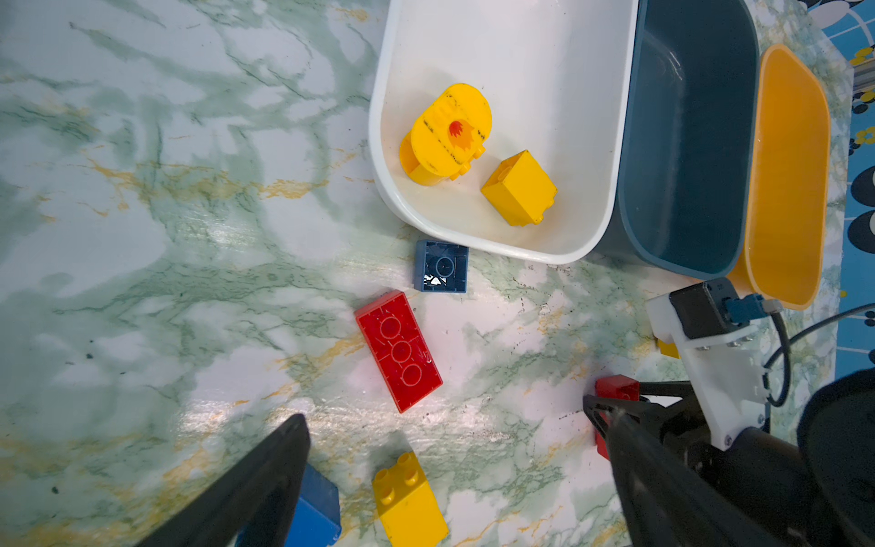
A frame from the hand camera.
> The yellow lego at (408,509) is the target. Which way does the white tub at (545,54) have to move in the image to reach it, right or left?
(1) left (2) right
1
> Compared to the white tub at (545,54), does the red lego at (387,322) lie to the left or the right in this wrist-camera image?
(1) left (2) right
1
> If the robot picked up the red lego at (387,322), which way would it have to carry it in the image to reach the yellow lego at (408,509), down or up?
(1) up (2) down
2
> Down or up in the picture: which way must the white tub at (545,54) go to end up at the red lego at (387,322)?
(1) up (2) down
2
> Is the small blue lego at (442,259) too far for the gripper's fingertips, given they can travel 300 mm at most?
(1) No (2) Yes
1
